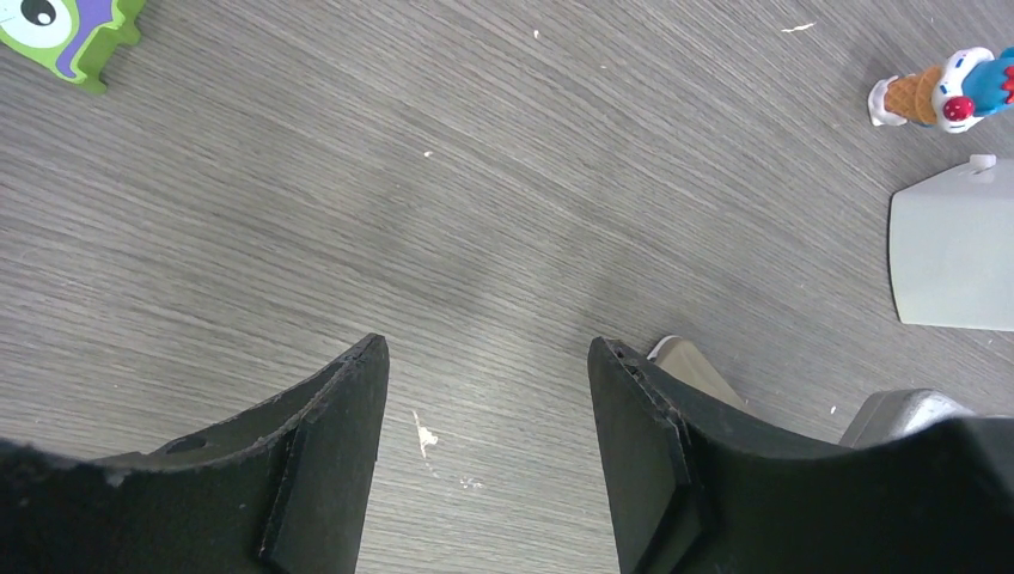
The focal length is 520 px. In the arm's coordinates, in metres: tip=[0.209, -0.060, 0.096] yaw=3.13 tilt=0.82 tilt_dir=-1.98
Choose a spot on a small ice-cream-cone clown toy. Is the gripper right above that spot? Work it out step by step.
Small ice-cream-cone clown toy: at (959, 92)
Spot straight below the gripper: (424, 306)
Gap right in the image ≈ 0.264 m
Gap up in the image ≈ 0.102 m
Image right, in the arm's axes = (cos(yaw), sin(yaw)) = (cos(3.13), sin(3.13)) = (-1.000, 0.012)
Image up, in the arm's axes = (-sin(yaw), cos(yaw)) = (-0.012, -1.000)
Move = gap right × image right + gap up × image up = 0.264 × (-1.000, 0.012) + 0.102 × (-0.012, -1.000) = (-0.265, -0.099) m
New position = tip + move = (0.209, -0.060) + (-0.265, -0.099) = (-0.056, -0.159) m
Length of the move = √((-0.265)² + (-0.099)²) = 0.283 m
Lined up (within 0.02 m)? 0.283 ≥ 0.02, so no
